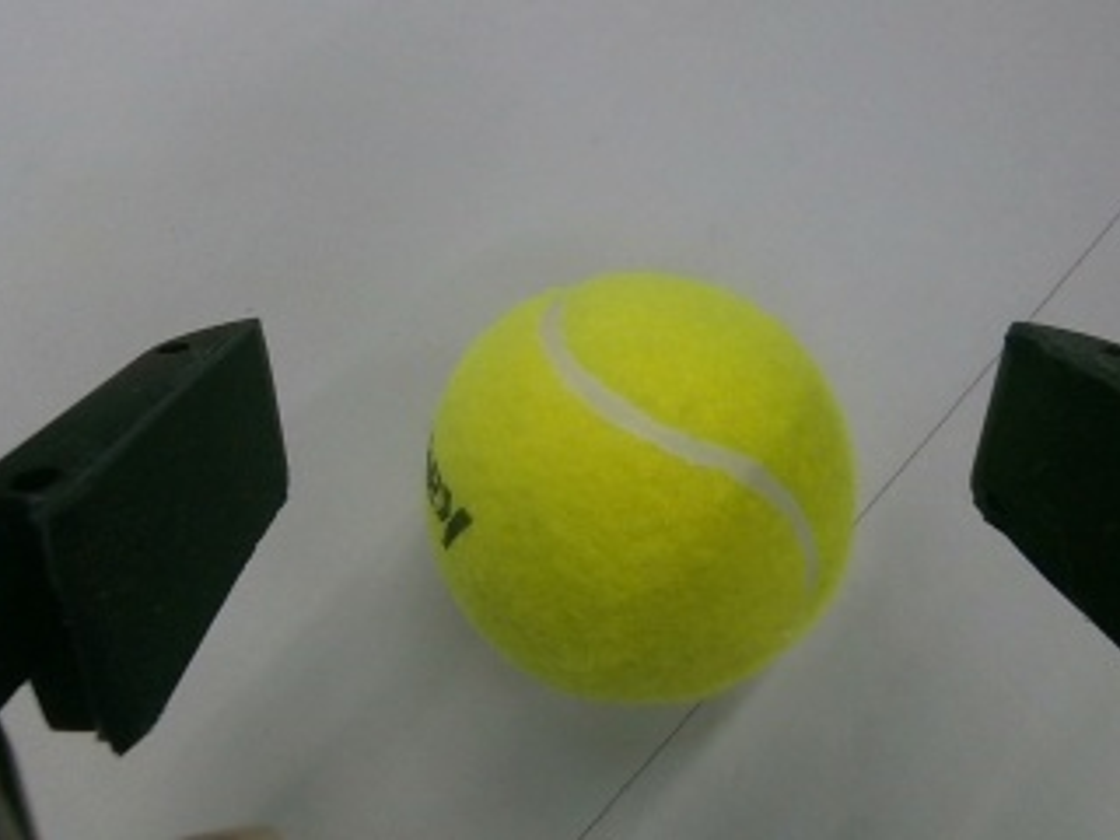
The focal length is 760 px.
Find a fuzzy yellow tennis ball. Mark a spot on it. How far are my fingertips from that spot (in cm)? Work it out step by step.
Where the fingertips would meet: at (614, 387), depth ~ 10.8 cm
Fuzzy yellow tennis ball: at (638, 463), depth ~ 8.7 cm
Ahead = object depth - fingertip depth = 8.7 - 10.8 = -2.1 cm
Right of the fingertips ~ 0.2 cm
Down from the fingertips ~ 1.0 cm
Total distance = sqrt(ahead**2 + right**2 + down**2) = sqrt((-2.1)**2 + 0.2**2 + 1.0**2) = 2.3 cm
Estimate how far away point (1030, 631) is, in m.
0.152
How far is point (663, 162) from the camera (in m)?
0.175
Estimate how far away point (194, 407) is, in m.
0.075
